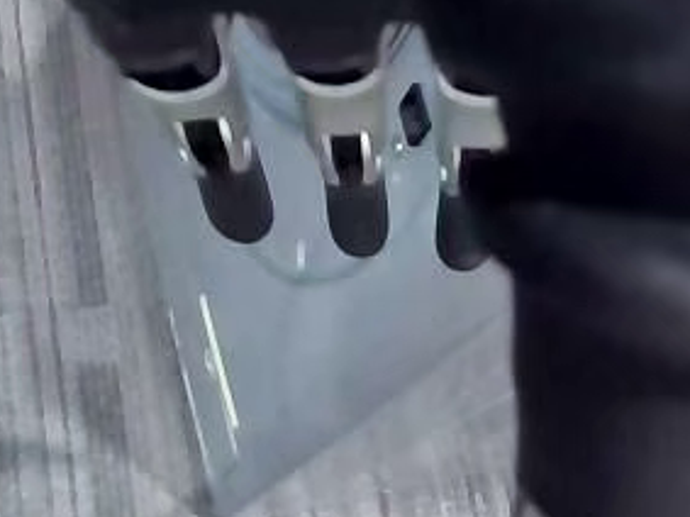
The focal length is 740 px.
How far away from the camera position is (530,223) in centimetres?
5.6

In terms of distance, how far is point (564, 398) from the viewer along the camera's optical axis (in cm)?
5.8

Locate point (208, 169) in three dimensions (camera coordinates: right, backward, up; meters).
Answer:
(-0.026, -0.152, 0.016)

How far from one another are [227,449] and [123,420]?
0.116m

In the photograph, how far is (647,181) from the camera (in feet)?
0.163

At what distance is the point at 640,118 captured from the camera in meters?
0.048

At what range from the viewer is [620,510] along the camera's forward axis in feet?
0.186

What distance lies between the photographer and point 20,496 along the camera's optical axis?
0.558 m

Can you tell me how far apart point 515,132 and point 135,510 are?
0.586 m

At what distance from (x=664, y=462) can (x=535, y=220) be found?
0.071 feet

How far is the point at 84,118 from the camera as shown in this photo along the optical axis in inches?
27.71

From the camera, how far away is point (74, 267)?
646 millimetres

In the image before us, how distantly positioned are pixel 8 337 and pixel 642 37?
2.059ft

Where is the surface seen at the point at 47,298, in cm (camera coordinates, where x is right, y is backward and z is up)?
(-23.4, -62.7, -3.6)

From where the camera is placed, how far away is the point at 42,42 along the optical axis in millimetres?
723

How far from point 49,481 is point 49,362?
0.094 metres

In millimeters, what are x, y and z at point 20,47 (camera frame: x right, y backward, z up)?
(-272, -714, 173)

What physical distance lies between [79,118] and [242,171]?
23.44 inches
